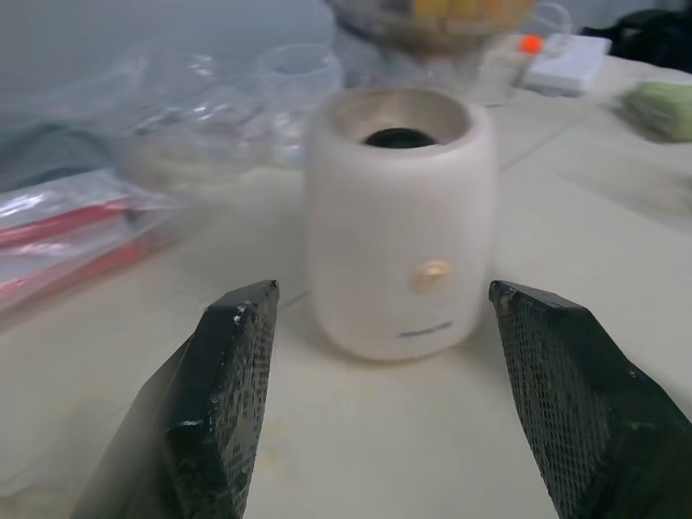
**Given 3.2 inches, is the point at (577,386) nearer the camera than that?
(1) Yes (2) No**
1

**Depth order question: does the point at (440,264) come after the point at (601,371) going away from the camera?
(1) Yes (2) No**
1

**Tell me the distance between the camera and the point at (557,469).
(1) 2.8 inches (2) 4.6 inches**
1

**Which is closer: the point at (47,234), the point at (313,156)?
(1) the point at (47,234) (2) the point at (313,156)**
2

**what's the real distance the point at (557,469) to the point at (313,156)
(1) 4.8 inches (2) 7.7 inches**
2

